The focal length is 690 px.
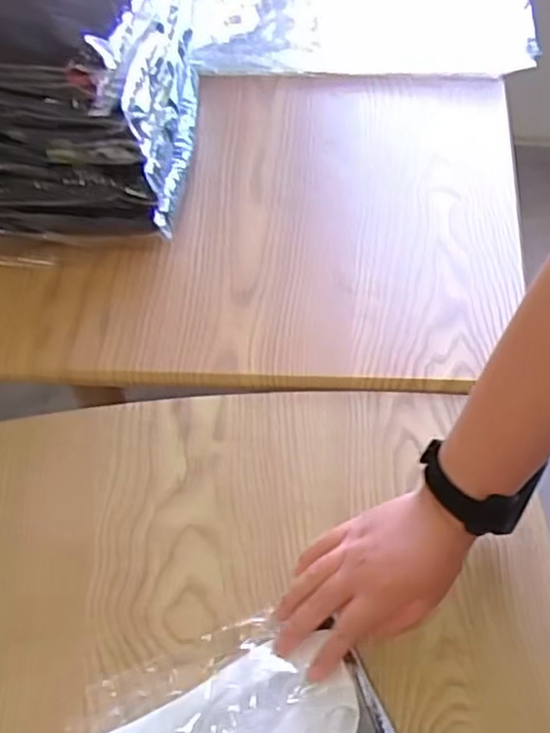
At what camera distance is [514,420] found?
39.4cm

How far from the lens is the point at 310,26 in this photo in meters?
0.906

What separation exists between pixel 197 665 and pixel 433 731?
171 millimetres

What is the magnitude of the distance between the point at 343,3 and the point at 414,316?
518 mm

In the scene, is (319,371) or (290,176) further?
(290,176)

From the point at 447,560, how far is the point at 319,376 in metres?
0.220

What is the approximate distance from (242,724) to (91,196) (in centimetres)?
47.0

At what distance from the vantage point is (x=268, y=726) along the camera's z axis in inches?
17.72

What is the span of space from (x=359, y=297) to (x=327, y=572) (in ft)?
0.935

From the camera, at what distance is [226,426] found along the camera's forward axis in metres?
0.609

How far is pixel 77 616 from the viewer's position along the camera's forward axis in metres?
0.519

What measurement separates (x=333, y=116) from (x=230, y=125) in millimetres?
117

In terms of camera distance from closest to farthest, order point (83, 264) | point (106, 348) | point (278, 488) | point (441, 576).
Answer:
1. point (441, 576)
2. point (278, 488)
3. point (106, 348)
4. point (83, 264)

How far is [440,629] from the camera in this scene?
0.481 m

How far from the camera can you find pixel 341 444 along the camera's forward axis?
0.583 meters

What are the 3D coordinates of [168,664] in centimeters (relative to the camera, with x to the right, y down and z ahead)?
(-7.1, 21.2, 48.2)

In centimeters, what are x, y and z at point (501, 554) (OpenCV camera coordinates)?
(17.8, 14.8, 50.5)

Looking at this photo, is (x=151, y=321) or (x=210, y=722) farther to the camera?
(x=151, y=321)

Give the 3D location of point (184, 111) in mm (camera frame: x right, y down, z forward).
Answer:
(-85, -262, 795)

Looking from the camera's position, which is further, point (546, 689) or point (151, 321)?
point (151, 321)

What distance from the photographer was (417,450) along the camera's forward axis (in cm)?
56.8

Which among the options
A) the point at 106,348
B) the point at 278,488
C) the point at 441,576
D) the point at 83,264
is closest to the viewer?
the point at 441,576

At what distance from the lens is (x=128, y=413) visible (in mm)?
622
